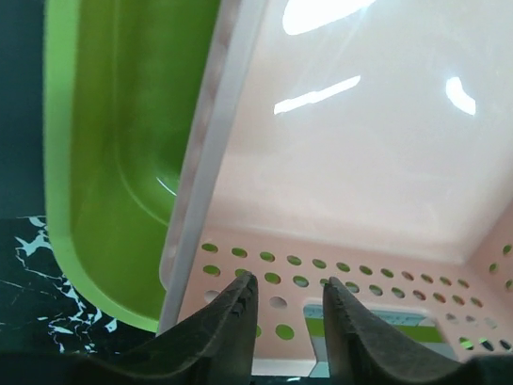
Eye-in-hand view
Operator: How far ahead along the tool axis is the basket at 441,152 from the TCP? Tell me briefly.
Robot: About 8.2 cm.
Operator: right of the claw: the basket at 441,152? Reply YES or NO.
Robot: YES
Operator: How far does the TCP still need to travel forward to reach the level of the green tray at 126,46? Tell me briefly.
Robot: Around 9.2 cm forward.
Operator: Is the pointing axis of your fingers within 4 cm of the green tray? Reply YES or NO.
Robot: NO
